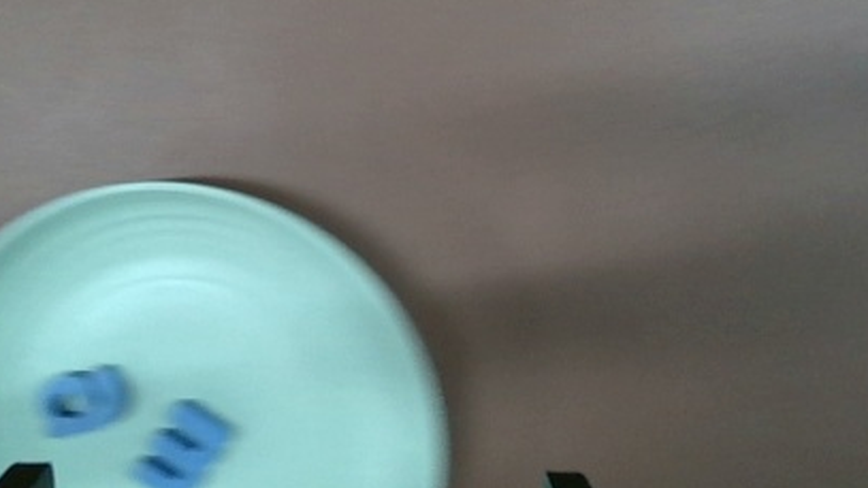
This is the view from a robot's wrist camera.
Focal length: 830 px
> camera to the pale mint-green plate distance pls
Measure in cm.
31.2
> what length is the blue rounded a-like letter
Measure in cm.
3.4
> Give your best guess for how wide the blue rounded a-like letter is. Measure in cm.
2.4
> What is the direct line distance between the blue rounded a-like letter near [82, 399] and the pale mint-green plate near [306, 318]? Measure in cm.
9.4
